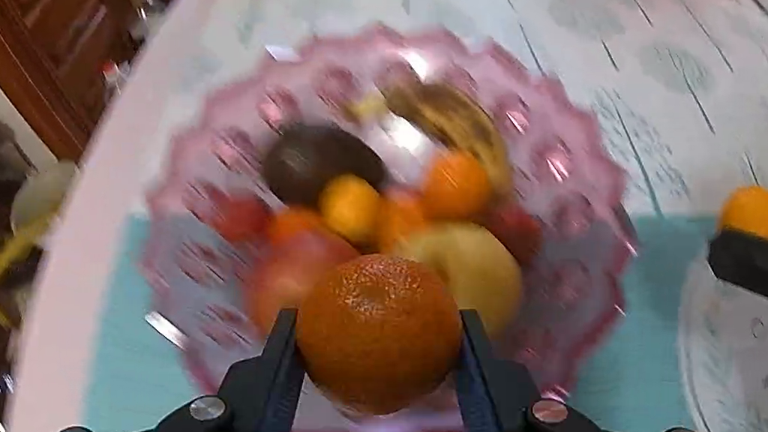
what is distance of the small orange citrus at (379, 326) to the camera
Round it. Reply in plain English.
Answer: Approximately 4 in.
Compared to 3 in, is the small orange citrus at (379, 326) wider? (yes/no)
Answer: No.
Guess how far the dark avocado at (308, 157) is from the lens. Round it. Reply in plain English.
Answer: That's 11 in.
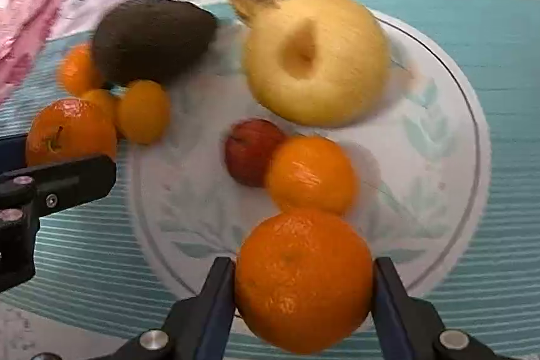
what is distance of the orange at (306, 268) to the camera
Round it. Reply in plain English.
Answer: Approximately 4 in.
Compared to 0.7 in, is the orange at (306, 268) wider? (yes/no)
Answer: Yes.
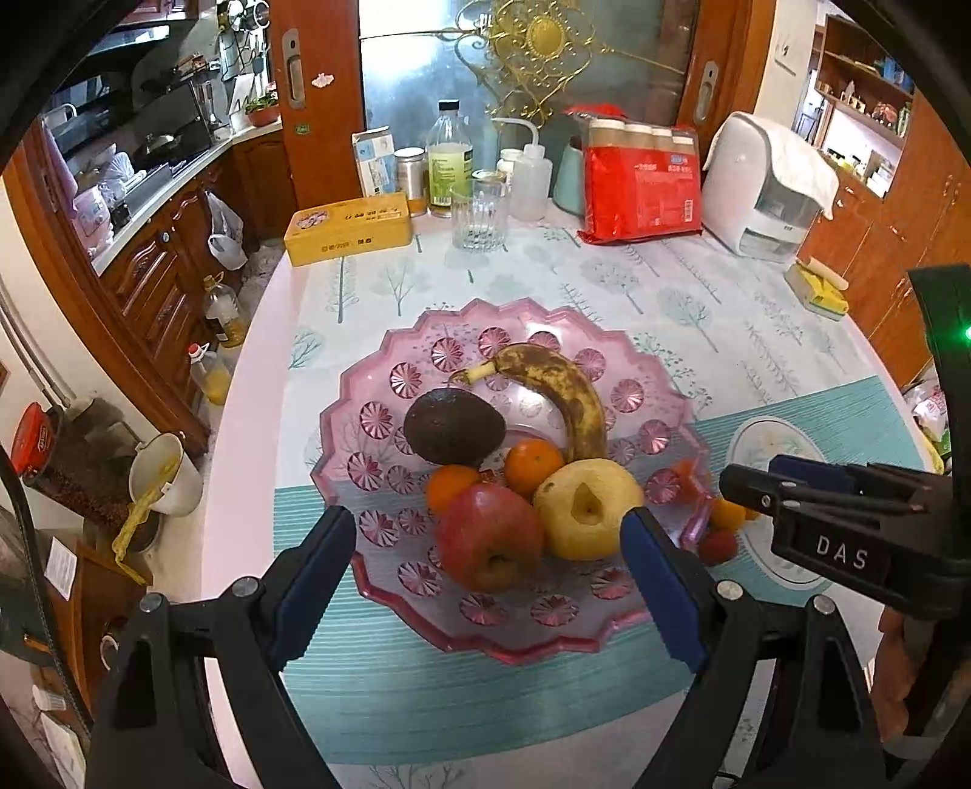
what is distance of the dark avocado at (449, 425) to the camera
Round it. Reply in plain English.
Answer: Approximately 10 in.
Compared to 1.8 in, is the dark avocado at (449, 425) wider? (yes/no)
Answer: Yes.
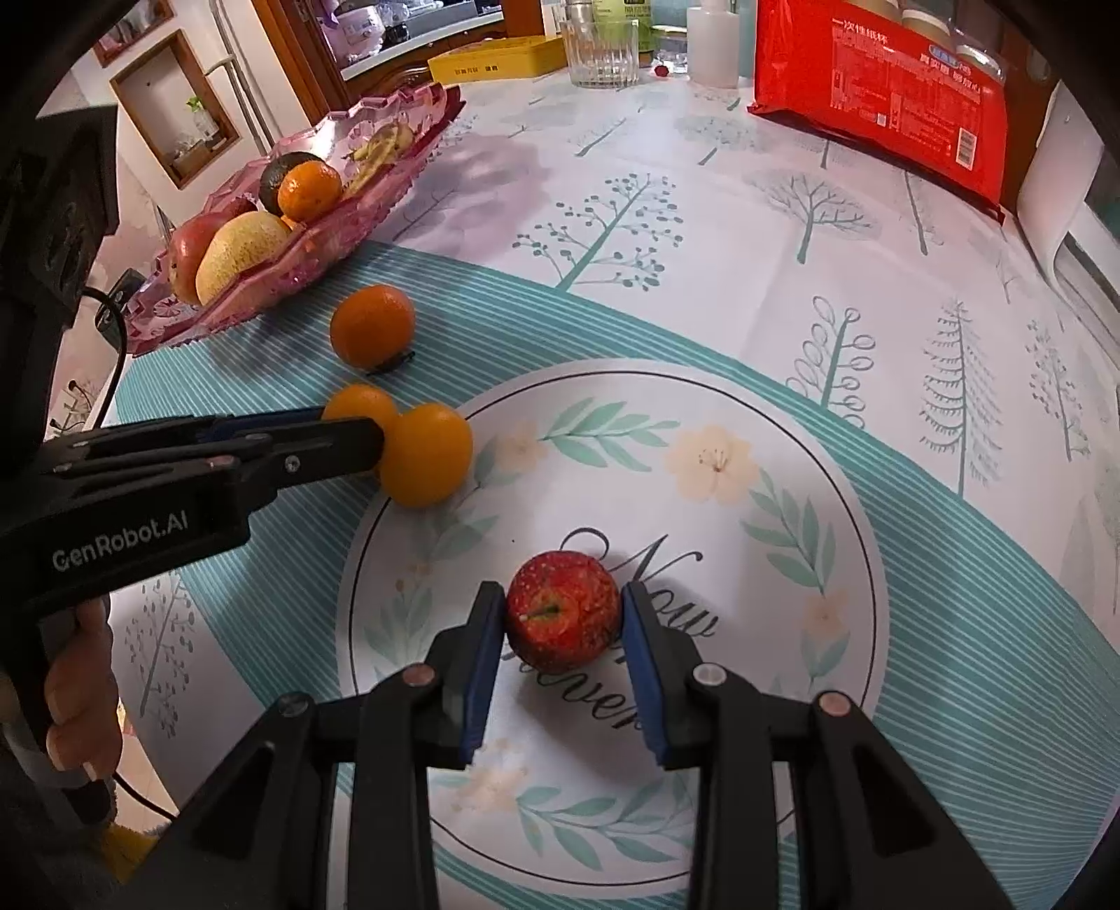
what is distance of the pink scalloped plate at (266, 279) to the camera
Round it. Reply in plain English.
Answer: Approximately 5 in.
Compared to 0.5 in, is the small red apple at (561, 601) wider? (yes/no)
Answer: Yes.
